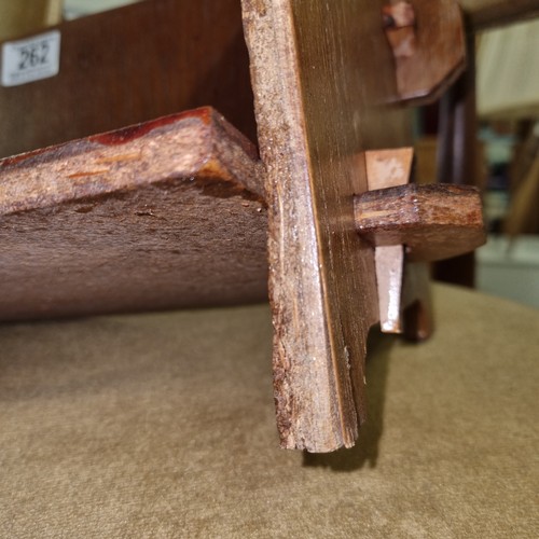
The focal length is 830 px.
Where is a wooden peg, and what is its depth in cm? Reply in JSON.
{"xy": [389, 253], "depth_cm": 22.1}
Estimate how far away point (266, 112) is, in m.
0.171
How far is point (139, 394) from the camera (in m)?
0.267
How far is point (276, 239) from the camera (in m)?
0.172
